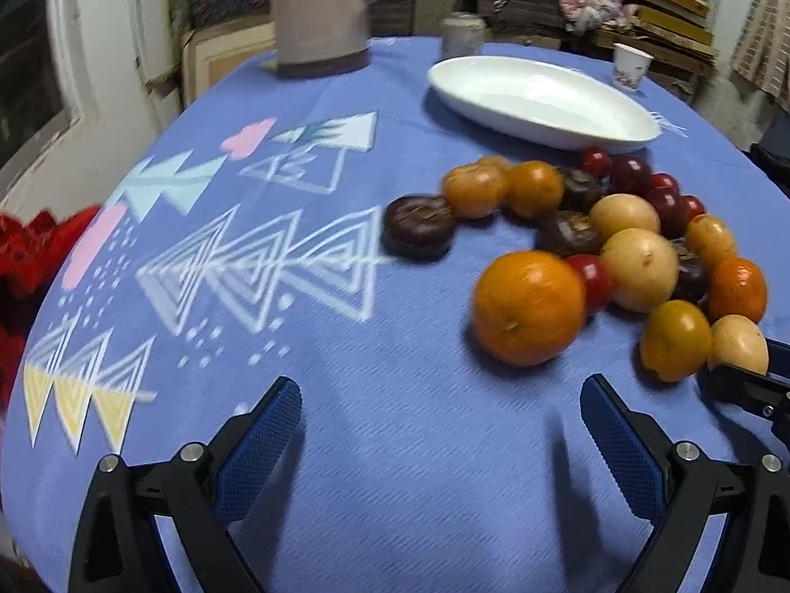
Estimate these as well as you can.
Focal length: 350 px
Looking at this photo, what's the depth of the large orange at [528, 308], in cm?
12.3 cm
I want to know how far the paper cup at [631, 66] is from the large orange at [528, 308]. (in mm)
608 mm
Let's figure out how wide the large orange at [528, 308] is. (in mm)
46 mm
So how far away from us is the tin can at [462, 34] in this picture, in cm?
41.4 cm
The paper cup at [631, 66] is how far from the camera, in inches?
18.4 in
